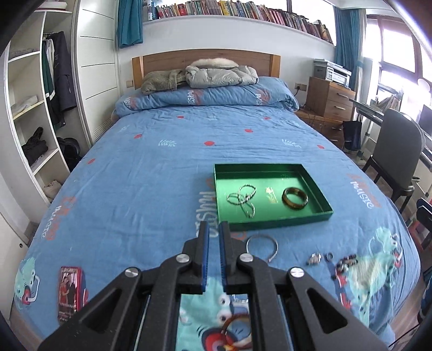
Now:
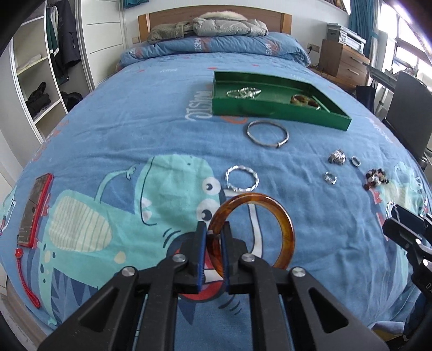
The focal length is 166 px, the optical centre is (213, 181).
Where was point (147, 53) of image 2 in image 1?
[141, 105]
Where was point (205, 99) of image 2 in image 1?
[210, 207]
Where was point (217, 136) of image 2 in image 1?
hidden
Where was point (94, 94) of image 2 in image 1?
[94, 160]
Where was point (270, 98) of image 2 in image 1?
[264, 201]
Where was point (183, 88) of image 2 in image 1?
[186, 185]
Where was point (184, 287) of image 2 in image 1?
on the gripper
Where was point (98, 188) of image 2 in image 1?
hidden
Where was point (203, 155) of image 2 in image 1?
[216, 277]
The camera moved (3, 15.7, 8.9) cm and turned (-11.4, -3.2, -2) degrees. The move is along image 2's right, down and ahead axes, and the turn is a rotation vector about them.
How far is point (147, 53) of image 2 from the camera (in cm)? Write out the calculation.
In image 1: (141, 105)
Lens distortion: too large to triangulate
Depth by eye ≈ 91.5 cm
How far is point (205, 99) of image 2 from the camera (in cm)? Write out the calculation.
In image 1: (210, 207)
Lens distortion: too large to triangulate
Depth by eye ≈ 32.3 cm
